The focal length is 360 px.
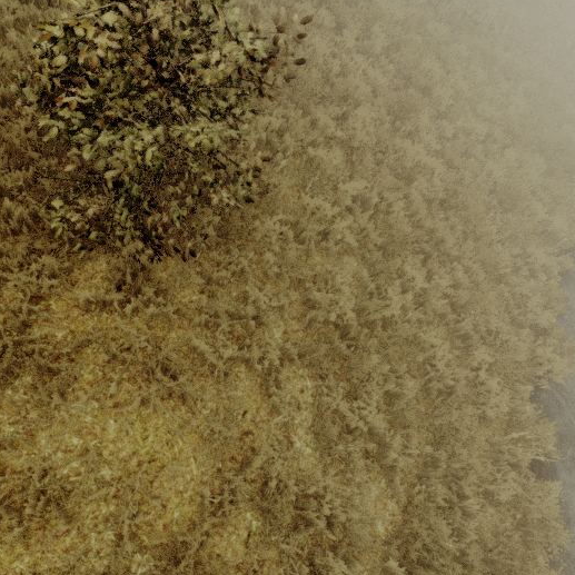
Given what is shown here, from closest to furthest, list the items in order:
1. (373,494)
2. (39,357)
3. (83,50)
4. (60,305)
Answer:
(83,50) → (39,357) → (60,305) → (373,494)

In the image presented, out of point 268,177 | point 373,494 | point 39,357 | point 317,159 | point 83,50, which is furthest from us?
point 317,159

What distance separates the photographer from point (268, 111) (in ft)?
19.5

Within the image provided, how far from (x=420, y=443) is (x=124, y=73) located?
554cm

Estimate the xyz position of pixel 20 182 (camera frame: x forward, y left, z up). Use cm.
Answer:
(363, 291, 114)

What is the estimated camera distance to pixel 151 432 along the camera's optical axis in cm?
366

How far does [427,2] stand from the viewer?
11534mm

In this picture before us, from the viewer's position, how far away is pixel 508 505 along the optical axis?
16.4 ft

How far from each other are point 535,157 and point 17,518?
493 inches

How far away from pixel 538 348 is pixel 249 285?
4995 millimetres

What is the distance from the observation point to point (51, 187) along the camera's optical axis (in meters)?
4.11

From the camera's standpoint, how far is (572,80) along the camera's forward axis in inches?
548

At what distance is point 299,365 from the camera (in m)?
4.39

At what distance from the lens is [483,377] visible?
213 inches

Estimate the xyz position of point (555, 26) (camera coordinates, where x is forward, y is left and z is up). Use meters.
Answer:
(16.67, -12.12, 11.93)

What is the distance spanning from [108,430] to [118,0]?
378 centimetres

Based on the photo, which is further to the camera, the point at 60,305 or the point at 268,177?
the point at 268,177

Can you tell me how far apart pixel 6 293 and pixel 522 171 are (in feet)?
34.4

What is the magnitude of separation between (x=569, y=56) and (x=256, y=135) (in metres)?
16.9

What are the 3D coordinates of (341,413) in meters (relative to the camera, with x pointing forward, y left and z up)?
(4.74, -0.68, -1.62)

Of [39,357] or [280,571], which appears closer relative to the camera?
[39,357]

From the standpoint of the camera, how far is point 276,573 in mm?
3415

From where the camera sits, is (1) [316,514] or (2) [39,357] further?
(1) [316,514]
